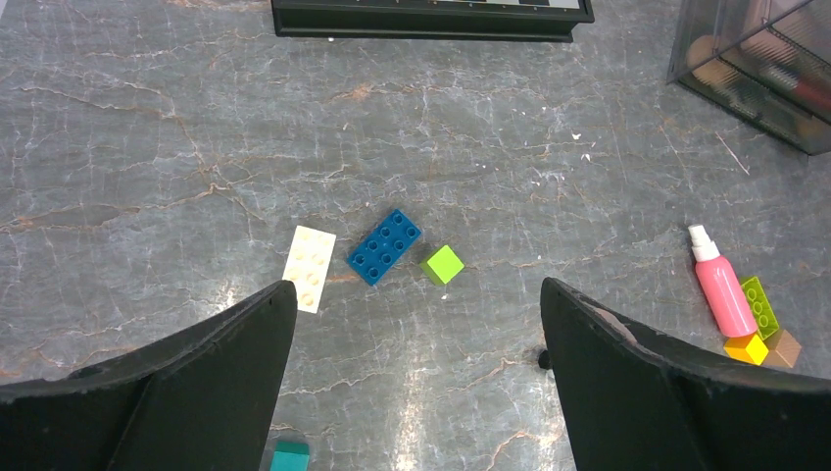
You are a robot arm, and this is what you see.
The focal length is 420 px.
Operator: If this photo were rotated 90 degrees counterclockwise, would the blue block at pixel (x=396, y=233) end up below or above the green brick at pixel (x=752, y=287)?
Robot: below
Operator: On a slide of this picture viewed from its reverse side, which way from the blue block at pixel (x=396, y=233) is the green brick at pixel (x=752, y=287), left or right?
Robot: left
